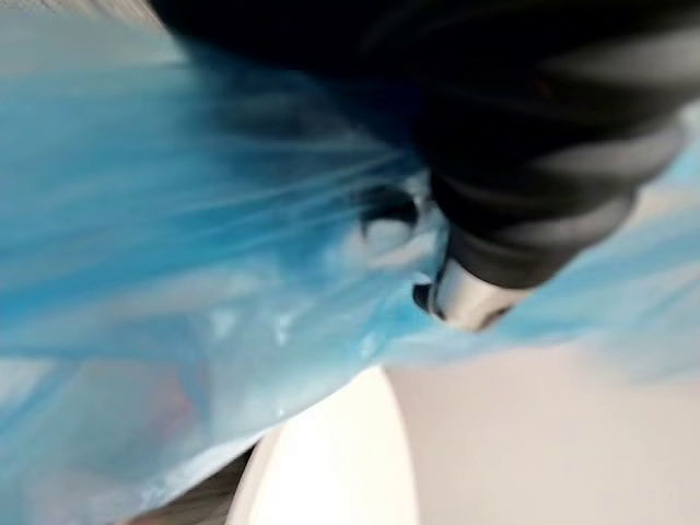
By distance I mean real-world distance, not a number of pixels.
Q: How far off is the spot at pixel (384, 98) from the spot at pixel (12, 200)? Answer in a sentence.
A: The distance from the spot at pixel (12, 200) to the spot at pixel (384, 98) is 162 millimeters.
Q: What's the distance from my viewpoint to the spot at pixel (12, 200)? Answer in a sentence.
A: The image puts the spot at pixel (12, 200) at a depth of 139 millimeters.
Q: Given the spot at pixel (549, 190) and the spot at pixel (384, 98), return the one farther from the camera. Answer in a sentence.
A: Looking at the spot at pixel (549, 190) and the spot at pixel (384, 98), the one further back is the spot at pixel (384, 98).
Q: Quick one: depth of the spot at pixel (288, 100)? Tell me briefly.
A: The spot at pixel (288, 100) sits 122 millimeters from the camera.
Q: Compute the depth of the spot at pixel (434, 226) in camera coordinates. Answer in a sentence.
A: The camera depth at the spot at pixel (434, 226) is 116 millimeters.
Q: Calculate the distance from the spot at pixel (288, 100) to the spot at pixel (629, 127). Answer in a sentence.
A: Measured point to point, the spot at pixel (288, 100) and the spot at pixel (629, 127) are 110 millimeters apart.
